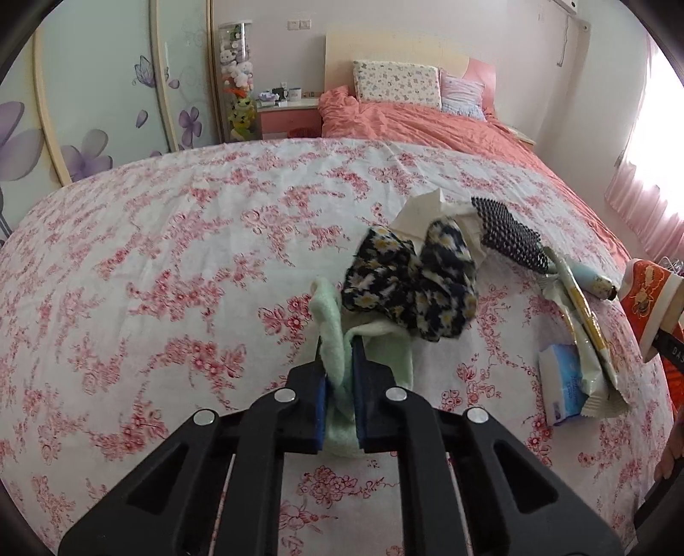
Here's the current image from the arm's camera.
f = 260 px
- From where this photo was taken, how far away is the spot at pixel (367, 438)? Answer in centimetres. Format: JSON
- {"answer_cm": 6.4}
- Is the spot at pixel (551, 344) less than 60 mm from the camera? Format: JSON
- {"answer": false}
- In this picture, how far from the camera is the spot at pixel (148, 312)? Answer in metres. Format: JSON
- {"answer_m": 0.148}
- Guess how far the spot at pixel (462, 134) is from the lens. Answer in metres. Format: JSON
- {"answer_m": 1.301}
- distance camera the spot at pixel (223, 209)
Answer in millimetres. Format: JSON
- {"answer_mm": 224}
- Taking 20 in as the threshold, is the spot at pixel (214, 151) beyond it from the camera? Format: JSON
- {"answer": false}
